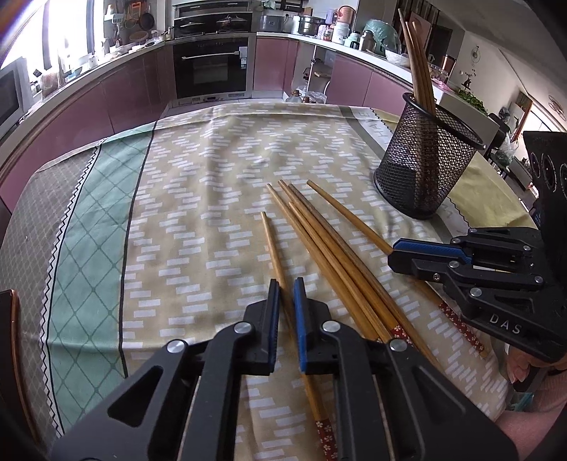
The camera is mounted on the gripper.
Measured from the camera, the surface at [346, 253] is 5.9 inches away.
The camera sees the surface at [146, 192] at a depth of 6.5 inches.
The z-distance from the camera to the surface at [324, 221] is 6.6 inches.
